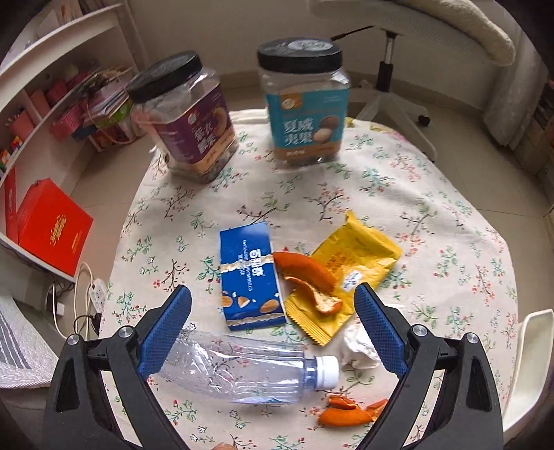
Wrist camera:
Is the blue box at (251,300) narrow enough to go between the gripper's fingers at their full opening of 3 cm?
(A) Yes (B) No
(B)
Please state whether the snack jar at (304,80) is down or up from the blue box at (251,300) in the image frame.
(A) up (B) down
(A)
